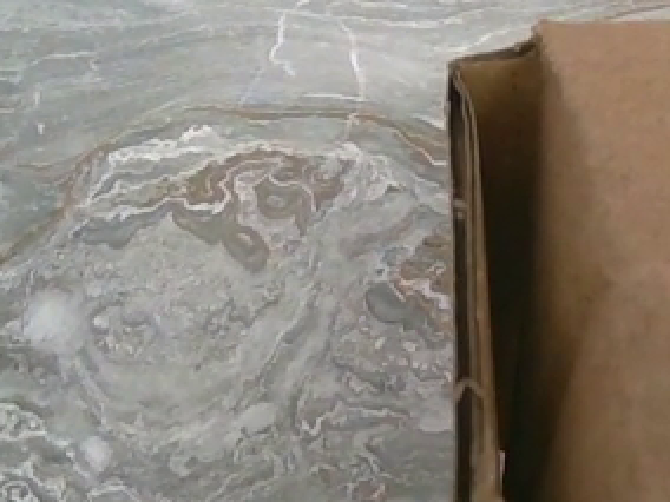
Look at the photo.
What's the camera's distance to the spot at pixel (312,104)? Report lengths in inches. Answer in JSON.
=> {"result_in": 12.6}
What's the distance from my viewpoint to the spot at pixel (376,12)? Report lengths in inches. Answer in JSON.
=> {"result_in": 13.8}
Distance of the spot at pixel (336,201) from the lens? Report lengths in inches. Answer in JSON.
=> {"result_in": 11.4}
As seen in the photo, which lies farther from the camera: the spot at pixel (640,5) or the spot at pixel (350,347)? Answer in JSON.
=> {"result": "spot at pixel (640,5)"}
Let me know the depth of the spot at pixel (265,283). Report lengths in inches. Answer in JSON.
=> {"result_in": 10.7}
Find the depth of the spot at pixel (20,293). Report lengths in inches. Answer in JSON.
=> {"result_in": 11.1}
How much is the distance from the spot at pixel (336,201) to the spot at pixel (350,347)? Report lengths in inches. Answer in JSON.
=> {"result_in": 2.2}
